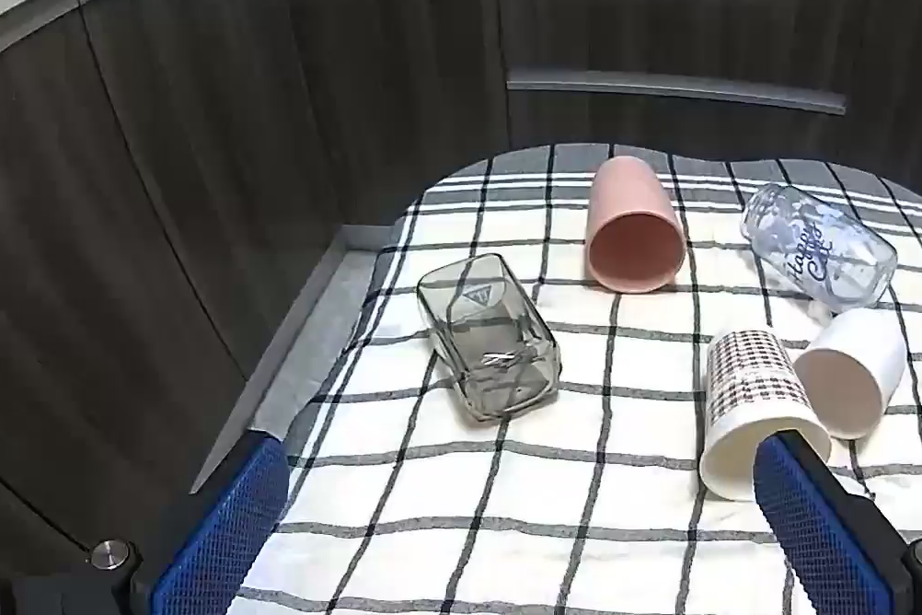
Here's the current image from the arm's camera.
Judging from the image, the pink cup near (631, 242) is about eleven centimetres long.
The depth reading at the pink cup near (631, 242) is forty-four centimetres.
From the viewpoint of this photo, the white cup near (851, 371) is twenty-nine centimetres away.
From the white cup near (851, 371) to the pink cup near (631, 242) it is twenty centimetres.
